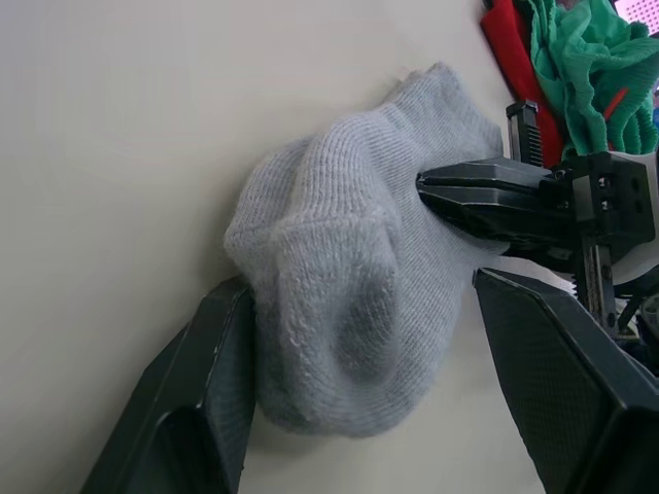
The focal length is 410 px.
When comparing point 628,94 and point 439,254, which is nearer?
point 439,254

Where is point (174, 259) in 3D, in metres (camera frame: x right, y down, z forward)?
(-0.032, 0.003, 0.084)

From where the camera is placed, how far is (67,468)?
68 mm

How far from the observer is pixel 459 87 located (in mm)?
187

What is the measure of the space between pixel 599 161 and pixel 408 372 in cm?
12.7

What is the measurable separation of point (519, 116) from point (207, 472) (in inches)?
11.94

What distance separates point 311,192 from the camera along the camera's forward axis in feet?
0.283

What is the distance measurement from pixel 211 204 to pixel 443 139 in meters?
0.120

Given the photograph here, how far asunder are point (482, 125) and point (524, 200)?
5.7 cm

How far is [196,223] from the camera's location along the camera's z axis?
0.088 metres

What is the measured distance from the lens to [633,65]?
32.5cm

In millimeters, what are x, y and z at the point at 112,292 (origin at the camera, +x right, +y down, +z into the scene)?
(-42, 9, 78)

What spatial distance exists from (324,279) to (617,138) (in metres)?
0.376

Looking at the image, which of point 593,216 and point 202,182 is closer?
point 202,182

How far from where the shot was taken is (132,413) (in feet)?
0.204

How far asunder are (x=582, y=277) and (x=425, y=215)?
0.241 feet

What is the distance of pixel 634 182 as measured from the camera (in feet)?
0.541

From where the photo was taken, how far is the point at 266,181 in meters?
0.096

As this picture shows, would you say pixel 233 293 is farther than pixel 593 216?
No

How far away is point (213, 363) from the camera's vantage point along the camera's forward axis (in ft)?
0.218

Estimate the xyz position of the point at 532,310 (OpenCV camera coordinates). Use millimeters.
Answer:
(37, 12, 74)

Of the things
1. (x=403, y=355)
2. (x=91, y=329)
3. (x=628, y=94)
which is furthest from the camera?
(x=628, y=94)

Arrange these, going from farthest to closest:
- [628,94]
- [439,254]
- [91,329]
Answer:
1. [628,94]
2. [439,254]
3. [91,329]
